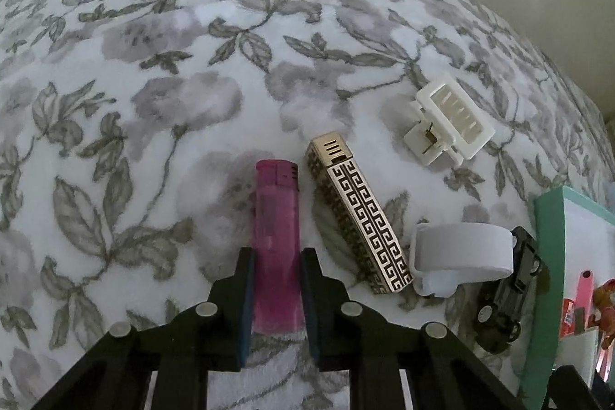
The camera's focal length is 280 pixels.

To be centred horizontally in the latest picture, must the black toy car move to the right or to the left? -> left
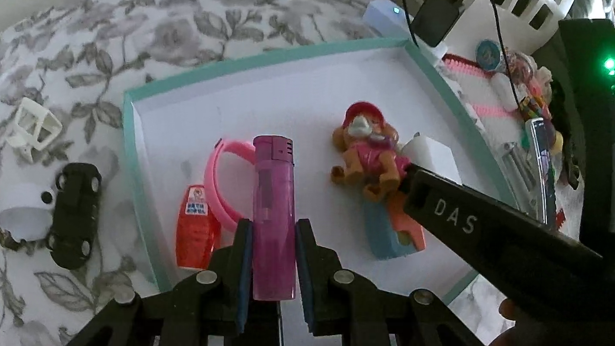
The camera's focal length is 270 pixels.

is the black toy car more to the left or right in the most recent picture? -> left
